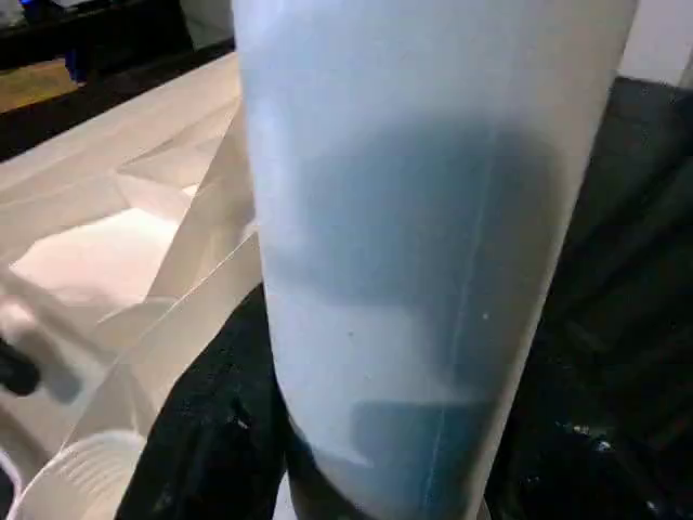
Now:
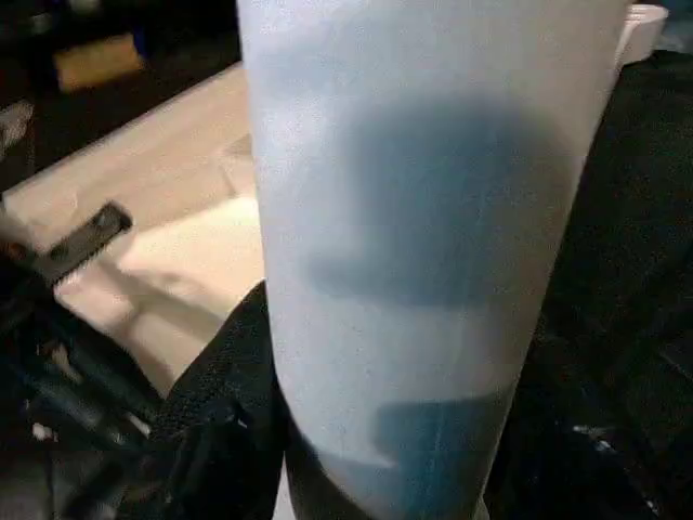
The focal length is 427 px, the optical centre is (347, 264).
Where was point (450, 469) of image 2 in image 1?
on the gripper
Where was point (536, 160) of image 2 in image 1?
on the gripper
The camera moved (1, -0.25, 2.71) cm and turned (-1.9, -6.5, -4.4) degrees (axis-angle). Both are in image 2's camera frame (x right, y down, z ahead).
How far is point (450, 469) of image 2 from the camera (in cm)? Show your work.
Match in image 1: it moves with the camera, so can't triangulate
Estimated depth ≈ 6.7 cm
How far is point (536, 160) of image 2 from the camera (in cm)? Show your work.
Match in image 1: it moves with the camera, so can't triangulate
Estimated depth ≈ 4.4 cm
